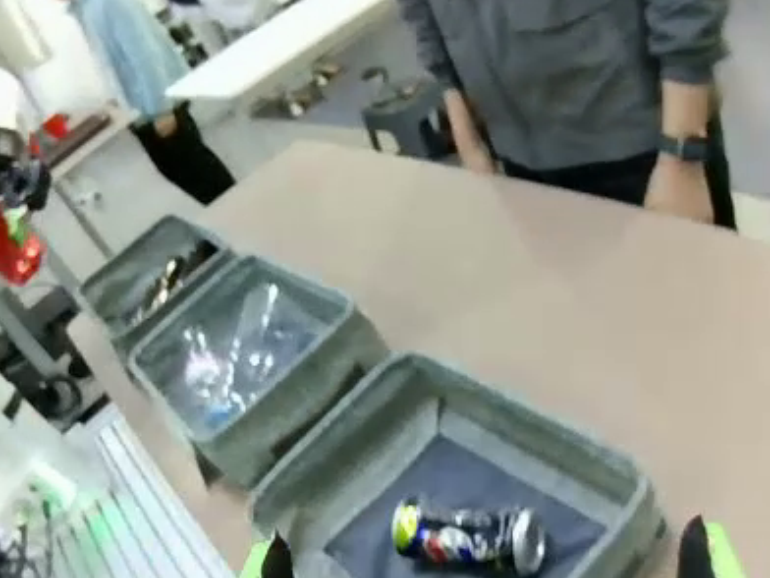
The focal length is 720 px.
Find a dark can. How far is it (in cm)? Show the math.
Position in the image: (466, 537)
Edges: (392, 535), (547, 546)
Apparent size = √((547 - 392)² + (546 - 535)²) = 155 px
True size ≈ 12.0 cm
Depth = focal length · true size / apparent size = 720 · 12.0 / 155 = 55.7 cm
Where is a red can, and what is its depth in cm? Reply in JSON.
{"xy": [0, 234], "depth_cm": 67.4}
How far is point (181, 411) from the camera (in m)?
0.857
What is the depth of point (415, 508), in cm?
55.1
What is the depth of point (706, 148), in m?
0.749
